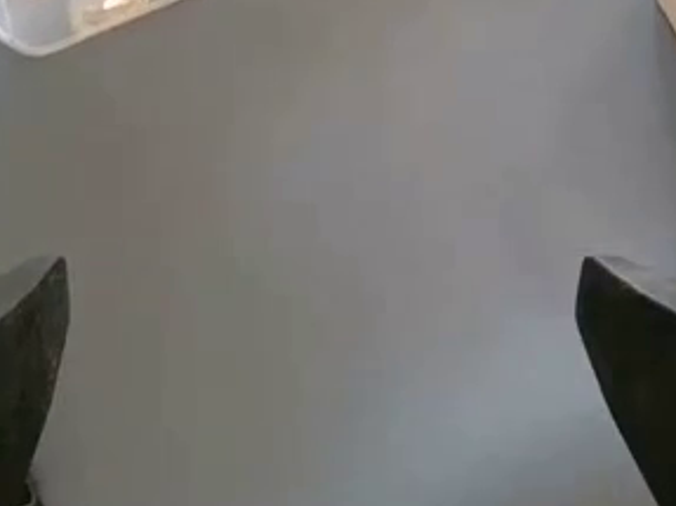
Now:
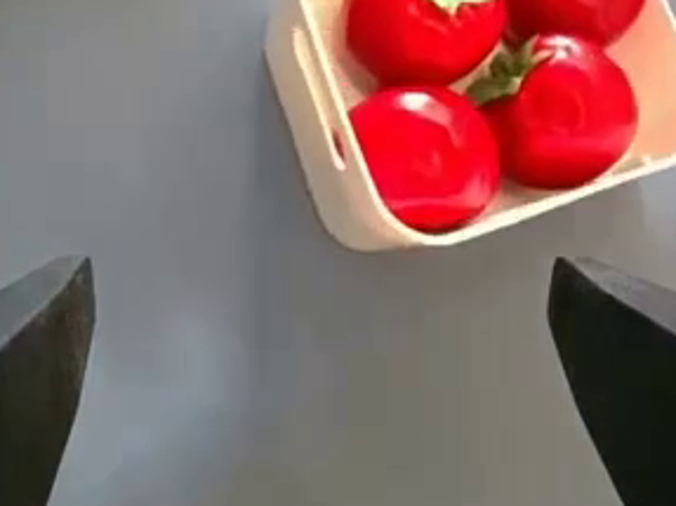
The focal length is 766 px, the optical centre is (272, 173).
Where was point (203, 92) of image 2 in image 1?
[597, 47]
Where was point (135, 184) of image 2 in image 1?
[543, 143]
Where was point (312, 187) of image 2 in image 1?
out of view
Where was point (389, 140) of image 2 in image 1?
out of view
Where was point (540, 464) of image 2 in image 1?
out of view
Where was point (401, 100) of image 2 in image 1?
out of view
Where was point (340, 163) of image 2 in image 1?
out of view
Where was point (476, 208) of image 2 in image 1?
out of view
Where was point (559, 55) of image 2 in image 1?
out of view
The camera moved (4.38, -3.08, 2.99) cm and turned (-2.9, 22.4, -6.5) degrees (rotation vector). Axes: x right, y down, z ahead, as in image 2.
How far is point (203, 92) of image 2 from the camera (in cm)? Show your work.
Match in image 1: (597, 47)
Lens distortion: small
With the camera's turn undone = (597, 47) rotated by (2.9, -22.4, 6.5) degrees = (295, 37)
Disparity in x = 295 - 203 = 92 px
Pixels from centre = 295 - 272 = 23 px
Depth = (focal length * move right - pixels from centre * move ahead) / disparity = (766 * 4.38 - 23 * 2.99) / 92 = (3355.08 - 68.77) / 92 = 3286.31 / 92 = 35.7 cm
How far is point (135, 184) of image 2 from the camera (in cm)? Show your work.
Match in image 1: (543, 143)
Lens distortion: small
With the camera's turn undone = (543, 143) rotated by (2.9, -22.4, 6.5) degrees = (237, 119)
Disparity in x = 237 - 135 = 102 px
Pixels from centre = 237 - 272 = -35 px
Depth = (focal length * move right - pixels from centre * move ahead) / disparity = (766 * 4.38 - (-35) * 2.99) / 102 = (3355.08 - (-104.65)) / 102 = 3459.73 / 102 = 33.9 cm
